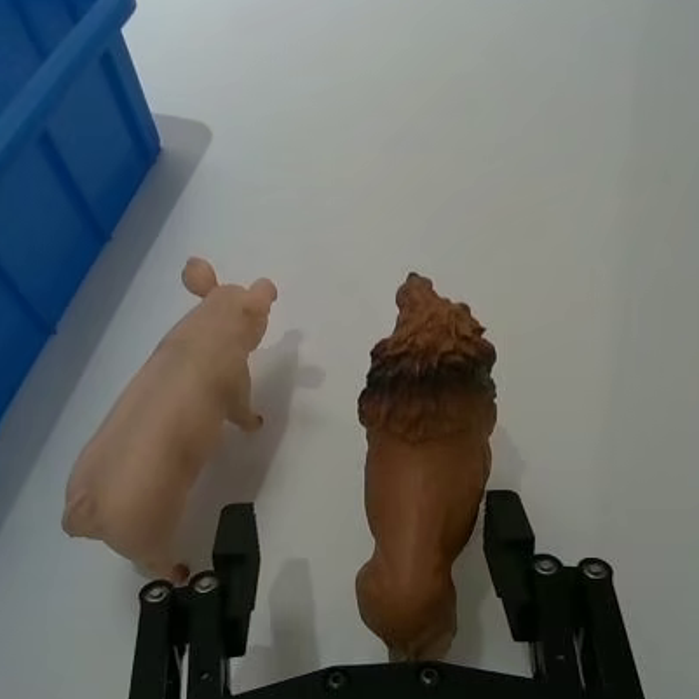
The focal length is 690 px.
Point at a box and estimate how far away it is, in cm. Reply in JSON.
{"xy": [6, 227], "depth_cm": 21.7}
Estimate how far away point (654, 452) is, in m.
0.207
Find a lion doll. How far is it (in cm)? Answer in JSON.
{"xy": [429, 429], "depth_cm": 16.5}
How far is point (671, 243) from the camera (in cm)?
25.1
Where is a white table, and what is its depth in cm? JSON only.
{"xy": [631, 194], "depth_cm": 26.6}
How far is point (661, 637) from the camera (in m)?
0.179
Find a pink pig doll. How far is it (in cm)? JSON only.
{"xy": [168, 436], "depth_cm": 17.4}
